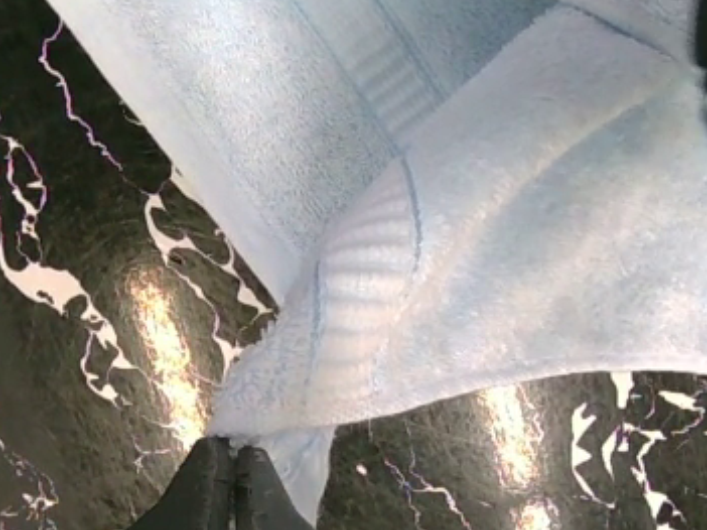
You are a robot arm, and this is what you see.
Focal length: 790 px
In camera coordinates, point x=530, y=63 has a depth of 22.7 cm.
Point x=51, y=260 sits 26.5 cm from the camera.
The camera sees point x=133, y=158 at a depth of 26.4 cm.
